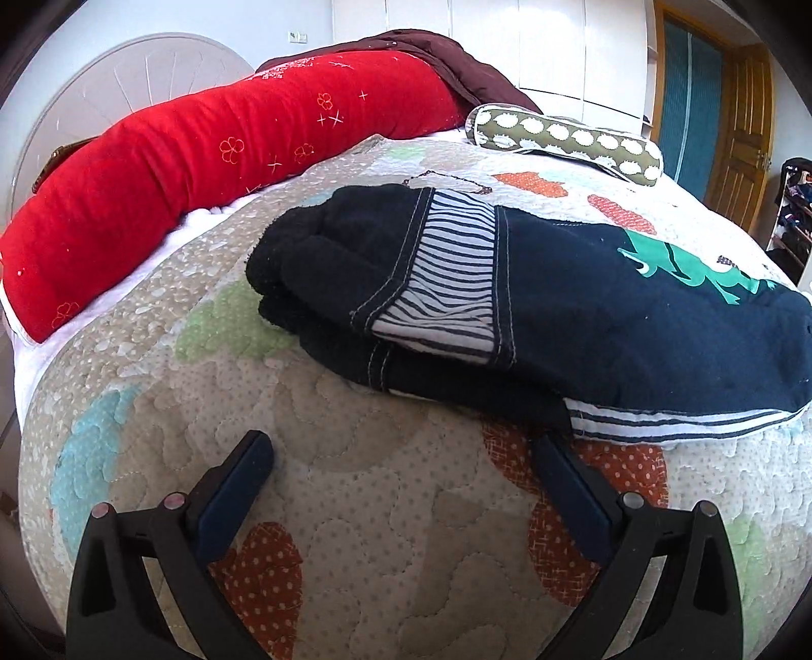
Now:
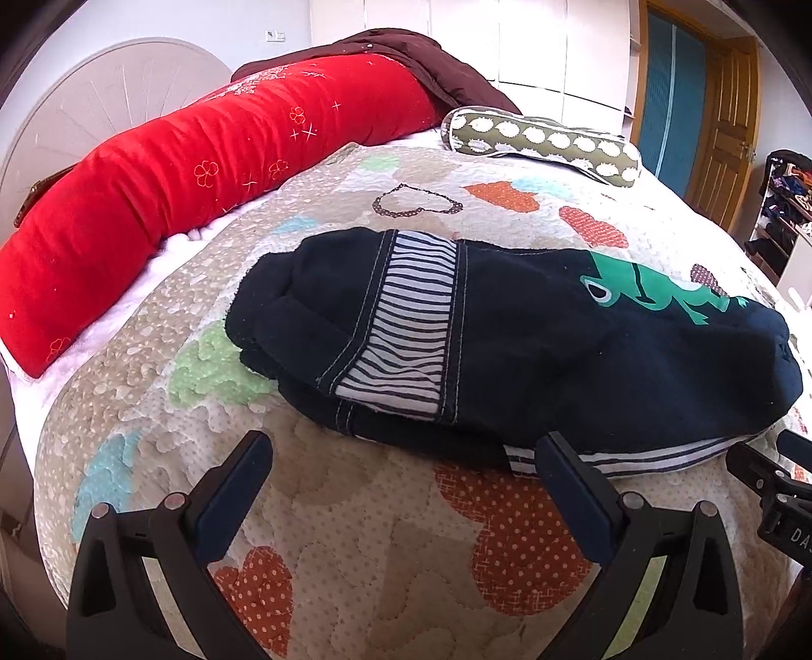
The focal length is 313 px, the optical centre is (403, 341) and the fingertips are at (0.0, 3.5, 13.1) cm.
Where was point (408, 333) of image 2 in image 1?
[450, 282]
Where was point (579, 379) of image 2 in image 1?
[631, 339]
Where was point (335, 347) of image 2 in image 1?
[372, 284]
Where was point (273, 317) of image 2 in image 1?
[302, 255]
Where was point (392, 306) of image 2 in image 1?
[431, 257]
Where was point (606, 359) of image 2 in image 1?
[652, 324]
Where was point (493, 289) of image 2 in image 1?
[535, 248]
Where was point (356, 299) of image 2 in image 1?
[393, 244]
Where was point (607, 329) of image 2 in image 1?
[650, 296]
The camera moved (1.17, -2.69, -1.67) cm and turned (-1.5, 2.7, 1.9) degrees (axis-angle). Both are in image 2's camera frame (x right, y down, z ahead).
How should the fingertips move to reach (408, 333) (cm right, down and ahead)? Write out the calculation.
In image 1: (450, 282)
Lens distortion: small
Corrected for the turn = (450, 282) rotated by (1.5, -2.7, -1.9) degrees = (433, 273)
Shift in y = 273 − 333 = -60 px
Pixels from centre = 273 − 341 = -68 px
Depth = (focal length × move down − pixels from centre × move ahead) ÷ shift = (313 × (-2.69) − (-68) × (-1.67)) ÷ (-60) = (-841.97 − 113.56) ÷ (-60) = -955.53 ÷ (-60) = 15.9 cm
Right of the camera = (x − centre x) × depth ÷ focal length = (408 − 403) × 15.9 ÷ 313 = 0.3 cm
Down from the camera = (y − centre y) × depth ÷ focal length = (333 − 341) × 15.9 ÷ 313 = -0.4 cm
From the fingertips = (right, down, depth) − fingertips = (0.3, -0.4, 15.9) − (0.0, 3.5, 13.1) = (0.3, -3.9, 2.8) cm
Between the fingers? no
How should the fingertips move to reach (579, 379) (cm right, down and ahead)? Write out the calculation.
In image 1: (631, 339)
Lens distortion: too large to triangulate
Depth ≈ 13.7 cm
Right of the camera ≈ 8.7 cm
Down from the camera ≈ 1.9 cm
From the fingertips = (right, down, depth) − fingertips = (8.7, 1.9, 13.7) − (0.0, 3.5, 13.1) = (8.7, -1.6, 0.6) cm
Between the fingers? no
